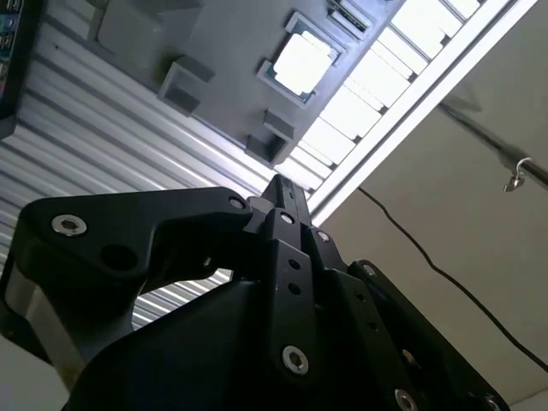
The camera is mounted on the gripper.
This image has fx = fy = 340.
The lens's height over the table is 14 inches.
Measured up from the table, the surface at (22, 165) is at 0 inches.
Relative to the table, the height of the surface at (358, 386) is 12 inches.
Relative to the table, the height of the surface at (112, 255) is 12 inches.
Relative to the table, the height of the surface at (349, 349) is 12 inches.
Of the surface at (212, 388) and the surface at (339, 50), the surface at (339, 50) is lower.
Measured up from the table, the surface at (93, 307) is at 12 inches.
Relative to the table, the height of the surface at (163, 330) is 12 inches.
